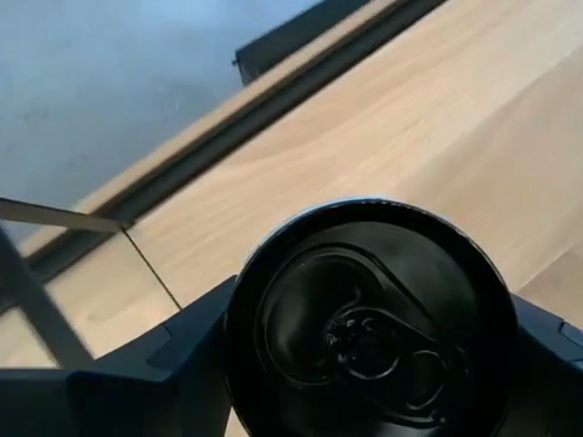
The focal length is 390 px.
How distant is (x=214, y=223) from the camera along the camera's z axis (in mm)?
268

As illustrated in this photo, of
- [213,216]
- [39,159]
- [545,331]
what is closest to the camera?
[545,331]

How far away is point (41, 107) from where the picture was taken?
1070mm

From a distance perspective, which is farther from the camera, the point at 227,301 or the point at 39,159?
the point at 39,159

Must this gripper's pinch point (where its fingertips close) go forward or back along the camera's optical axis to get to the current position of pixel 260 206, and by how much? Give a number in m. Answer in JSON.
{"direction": "forward", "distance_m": 0.160}

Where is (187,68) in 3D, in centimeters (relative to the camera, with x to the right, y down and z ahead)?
(-28.4, -41.0, 108.4)

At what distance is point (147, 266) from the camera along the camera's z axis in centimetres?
30.9

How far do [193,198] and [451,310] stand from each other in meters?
0.221

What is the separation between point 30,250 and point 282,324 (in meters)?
0.302

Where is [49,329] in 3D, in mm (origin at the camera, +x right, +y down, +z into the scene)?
(-79, 36, 129)

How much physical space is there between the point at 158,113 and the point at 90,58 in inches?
9.49

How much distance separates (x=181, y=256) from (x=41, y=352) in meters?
0.148

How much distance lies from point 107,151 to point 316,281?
1.130 meters

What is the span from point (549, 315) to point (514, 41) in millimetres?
278

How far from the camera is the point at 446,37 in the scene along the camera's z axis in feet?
0.924

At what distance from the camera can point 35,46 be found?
3.560ft

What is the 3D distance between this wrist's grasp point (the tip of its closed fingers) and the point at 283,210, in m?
0.163

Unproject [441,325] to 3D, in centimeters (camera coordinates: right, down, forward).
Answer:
(2.8, 2.0, 7.3)

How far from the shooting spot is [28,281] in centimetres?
13.1

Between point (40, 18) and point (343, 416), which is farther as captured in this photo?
point (40, 18)

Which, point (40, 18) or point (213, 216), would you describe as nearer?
point (213, 216)

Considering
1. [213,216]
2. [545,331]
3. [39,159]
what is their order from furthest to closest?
1. [39,159]
2. [213,216]
3. [545,331]

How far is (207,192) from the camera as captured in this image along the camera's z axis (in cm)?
27.0

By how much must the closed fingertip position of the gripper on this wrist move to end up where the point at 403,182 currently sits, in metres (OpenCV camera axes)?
(0.065, -0.045, 0.163)

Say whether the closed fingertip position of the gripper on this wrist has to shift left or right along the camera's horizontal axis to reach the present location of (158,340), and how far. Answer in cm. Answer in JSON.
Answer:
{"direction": "left", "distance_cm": 3.6}

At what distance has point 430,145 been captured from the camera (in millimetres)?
275

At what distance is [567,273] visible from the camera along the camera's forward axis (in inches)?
12.21
